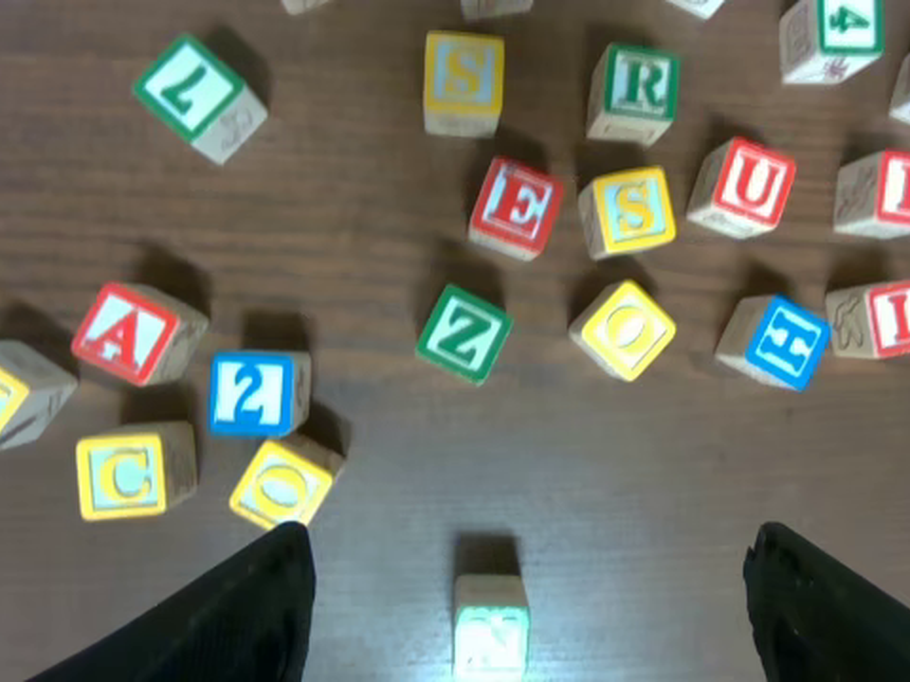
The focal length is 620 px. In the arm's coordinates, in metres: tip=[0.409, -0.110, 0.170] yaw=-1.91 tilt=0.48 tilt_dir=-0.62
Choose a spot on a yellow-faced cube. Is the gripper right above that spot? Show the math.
Yellow-faced cube: at (283, 489)
Going straight down, the gripper lands at: (464, 420)
Error right in the picture ≈ -0.070 m
Error up in the picture ≈ -0.022 m
Picture right, in the arm's axes = (cos(yaw), sin(yaw)) = (cos(-1.91), sin(-1.91)) = (-0.333, -0.943)
Picture up, in the arm's axes = (-sin(yaw), cos(yaw)) = (0.943, -0.333)
Move = error right × picture right + error up × picture up = -0.070 × (-0.333, -0.943) + (-0.022) × (0.943, -0.333) = (0.003, 0.073) m
Target = tip + move = (0.409, -0.110) + (0.003, 0.073) = (0.412, -0.037) m
Length of the move = √(0.003² + 0.073²) = 0.073 m
Lined up (within 0.02 m)? 0.073 ≥ 0.02, so no
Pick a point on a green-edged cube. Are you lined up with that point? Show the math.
Green-edged cube: at (469, 324)
Going straight down, the gripper lands at: (464, 420)
Error right in the picture ≈ 0.000 m
Error up in the picture ≈ 0.040 m
Picture right, in the arm's axes = (cos(yaw), sin(yaw)) = (cos(-1.91), sin(-1.91)) = (-0.333, -0.943)
Picture up, in the arm's axes = (-sin(yaw), cos(yaw)) = (0.943, -0.333)
Move = error right × picture right + error up × picture up = 0.000 × (-0.333, -0.943) + 0.040 × (0.943, -0.333) = (0.038, -0.013) m
Target = tip + move = (0.409, -0.110) + (0.038, -0.013) = (0.447, -0.123) m
Length of the move = √(0.038² + (-0.013)²) = 0.040 m
Lined up (within 0.02 m)? 0.040 ≥ 0.02, so no
